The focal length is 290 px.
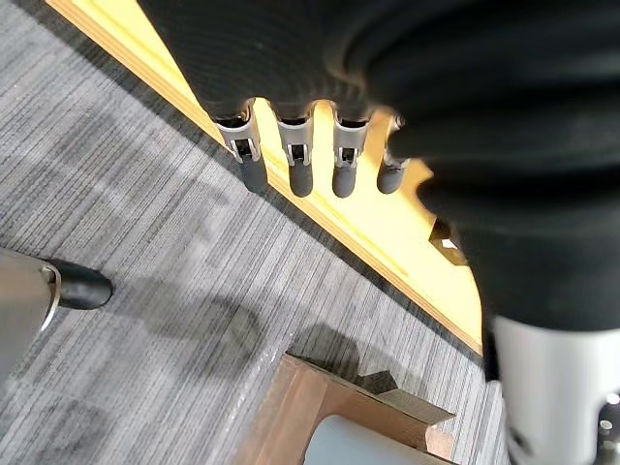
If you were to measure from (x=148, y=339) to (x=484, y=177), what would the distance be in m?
0.574

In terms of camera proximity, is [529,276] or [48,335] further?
[48,335]

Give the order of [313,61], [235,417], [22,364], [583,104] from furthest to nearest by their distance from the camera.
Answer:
1. [235,417]
2. [22,364]
3. [313,61]
4. [583,104]

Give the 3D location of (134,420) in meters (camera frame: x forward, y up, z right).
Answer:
(0.478, -0.295, -0.304)

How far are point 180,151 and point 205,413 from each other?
480 mm

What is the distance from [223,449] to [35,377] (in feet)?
1.075

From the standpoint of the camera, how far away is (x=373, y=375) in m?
0.764

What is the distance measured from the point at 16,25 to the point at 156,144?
24.8 cm

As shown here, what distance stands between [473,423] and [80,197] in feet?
4.181

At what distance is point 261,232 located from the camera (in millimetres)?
614

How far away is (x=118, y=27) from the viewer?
33.5 cm

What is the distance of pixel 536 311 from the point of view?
0.161ft

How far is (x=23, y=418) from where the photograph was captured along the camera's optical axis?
1.342 ft

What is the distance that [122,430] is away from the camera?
0.470 meters

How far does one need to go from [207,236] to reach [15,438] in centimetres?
39.5

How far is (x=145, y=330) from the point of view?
0.494 m

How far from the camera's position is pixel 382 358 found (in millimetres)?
785

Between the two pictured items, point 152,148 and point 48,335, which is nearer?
point 48,335

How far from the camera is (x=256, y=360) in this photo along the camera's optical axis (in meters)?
0.590

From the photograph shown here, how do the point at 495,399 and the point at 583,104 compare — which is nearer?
the point at 583,104

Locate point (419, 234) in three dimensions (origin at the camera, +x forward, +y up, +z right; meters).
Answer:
(0.576, 0.013, 0.198)

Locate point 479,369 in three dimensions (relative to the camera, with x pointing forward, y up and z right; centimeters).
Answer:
(106.5, -46.5, 58.0)

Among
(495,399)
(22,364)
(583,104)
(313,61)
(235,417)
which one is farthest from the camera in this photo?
(495,399)
